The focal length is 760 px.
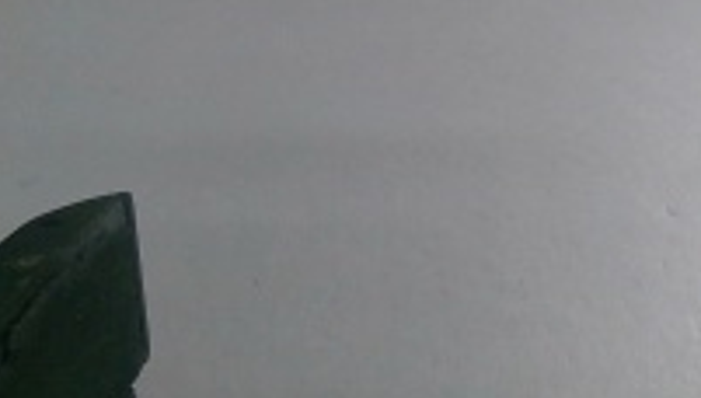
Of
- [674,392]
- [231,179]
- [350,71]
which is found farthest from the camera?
[350,71]

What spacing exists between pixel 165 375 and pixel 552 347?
0.070 meters

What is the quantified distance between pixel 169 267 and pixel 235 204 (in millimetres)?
19

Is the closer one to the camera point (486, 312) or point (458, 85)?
point (486, 312)

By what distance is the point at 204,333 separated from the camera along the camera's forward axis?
0.139m

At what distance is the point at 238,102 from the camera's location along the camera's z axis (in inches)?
6.82

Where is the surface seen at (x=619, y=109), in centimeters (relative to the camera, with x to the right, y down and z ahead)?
(6.4, -2.1, 17.7)

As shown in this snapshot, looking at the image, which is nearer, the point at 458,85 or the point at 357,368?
the point at 357,368

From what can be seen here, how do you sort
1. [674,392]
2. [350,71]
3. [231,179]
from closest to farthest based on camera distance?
[674,392] < [231,179] < [350,71]

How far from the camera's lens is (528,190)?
0.527 feet

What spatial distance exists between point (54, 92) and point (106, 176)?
28 mm

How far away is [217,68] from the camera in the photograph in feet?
0.591

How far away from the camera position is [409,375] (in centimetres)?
13.4

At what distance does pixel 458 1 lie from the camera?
0.199m

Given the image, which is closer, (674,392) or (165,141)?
(674,392)

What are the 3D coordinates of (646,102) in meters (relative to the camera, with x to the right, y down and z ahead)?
(0.072, -0.023, 0.179)

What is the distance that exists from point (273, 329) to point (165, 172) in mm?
44

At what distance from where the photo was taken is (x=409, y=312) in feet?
0.466

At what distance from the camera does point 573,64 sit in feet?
0.610

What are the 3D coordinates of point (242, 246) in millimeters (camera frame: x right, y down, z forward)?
(-21, 9, 150)

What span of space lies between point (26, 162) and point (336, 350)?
0.077m

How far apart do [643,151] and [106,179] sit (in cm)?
11.7

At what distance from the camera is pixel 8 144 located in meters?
0.164
